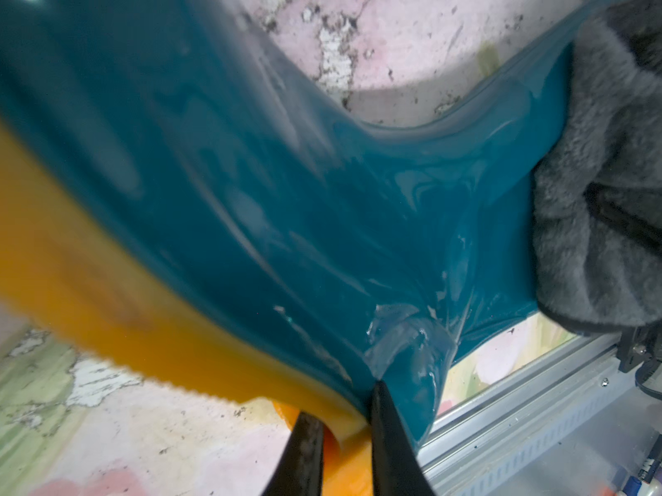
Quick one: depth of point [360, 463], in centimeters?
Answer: Its depth is about 8.4 cm.
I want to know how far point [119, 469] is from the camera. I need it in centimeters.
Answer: I'd estimate 13.3 cm.
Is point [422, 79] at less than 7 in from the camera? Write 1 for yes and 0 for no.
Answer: 1
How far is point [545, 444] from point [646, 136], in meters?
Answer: 0.312 m or so.
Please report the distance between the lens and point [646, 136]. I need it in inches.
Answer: Roughly 4.2 in.
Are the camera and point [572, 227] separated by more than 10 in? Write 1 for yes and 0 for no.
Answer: 0
